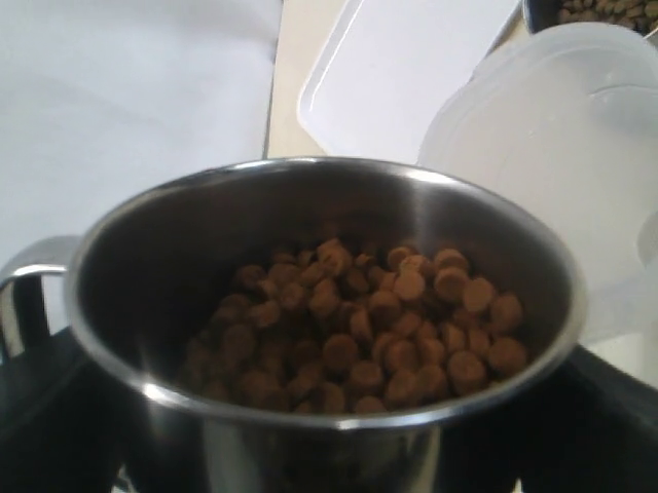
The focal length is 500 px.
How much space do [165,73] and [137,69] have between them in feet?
0.090

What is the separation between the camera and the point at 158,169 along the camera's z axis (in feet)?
1.679

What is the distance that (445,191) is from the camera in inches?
4.99

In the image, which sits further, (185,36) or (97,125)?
(185,36)

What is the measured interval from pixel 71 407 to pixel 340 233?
0.083m

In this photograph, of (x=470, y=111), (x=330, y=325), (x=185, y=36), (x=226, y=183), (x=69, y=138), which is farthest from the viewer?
(x=185, y=36)

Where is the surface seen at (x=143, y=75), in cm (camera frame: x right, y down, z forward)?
(-18.3, -14.8, 51.1)

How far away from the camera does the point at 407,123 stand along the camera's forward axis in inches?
16.02

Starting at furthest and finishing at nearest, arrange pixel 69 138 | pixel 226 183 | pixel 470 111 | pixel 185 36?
pixel 185 36 → pixel 69 138 → pixel 470 111 → pixel 226 183

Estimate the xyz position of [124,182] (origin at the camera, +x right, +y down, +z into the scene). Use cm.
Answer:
(-19.5, -4.0, 49.2)

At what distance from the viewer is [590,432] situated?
0.239 ft

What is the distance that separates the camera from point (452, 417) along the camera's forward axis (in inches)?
2.45

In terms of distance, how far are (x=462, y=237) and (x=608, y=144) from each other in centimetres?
8.5

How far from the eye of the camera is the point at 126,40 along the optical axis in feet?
1.652

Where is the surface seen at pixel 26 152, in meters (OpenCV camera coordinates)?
(-0.262, -0.062, 0.447)

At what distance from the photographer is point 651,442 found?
0.207 feet

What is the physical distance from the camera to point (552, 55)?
0.487ft

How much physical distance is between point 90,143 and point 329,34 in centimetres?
25.0

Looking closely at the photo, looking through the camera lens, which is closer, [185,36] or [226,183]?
[226,183]

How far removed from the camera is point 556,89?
16.0 centimetres

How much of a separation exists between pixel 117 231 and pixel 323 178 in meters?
0.054

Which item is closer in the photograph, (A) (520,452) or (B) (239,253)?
(A) (520,452)

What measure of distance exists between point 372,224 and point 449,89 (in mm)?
272
